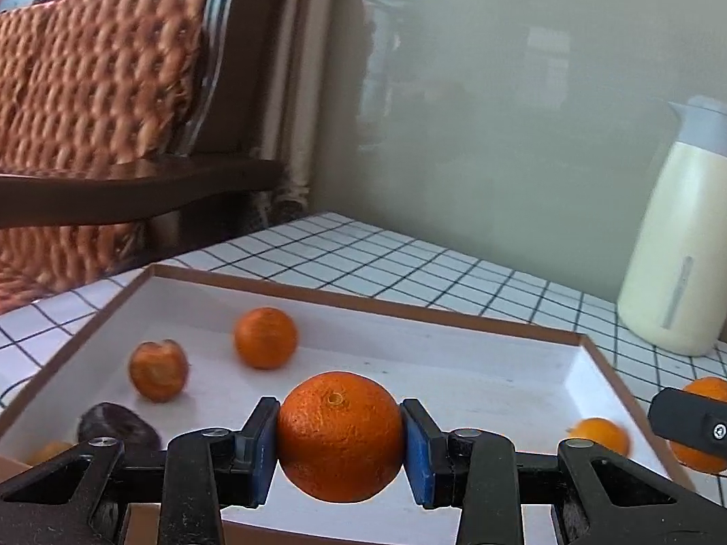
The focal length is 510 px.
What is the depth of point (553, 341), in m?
0.354
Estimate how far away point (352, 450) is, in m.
0.121
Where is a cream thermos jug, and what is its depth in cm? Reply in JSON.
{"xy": [690, 250], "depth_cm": 42.8}
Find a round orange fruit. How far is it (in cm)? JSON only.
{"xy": [339, 424], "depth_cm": 12.3}
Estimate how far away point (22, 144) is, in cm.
78.1
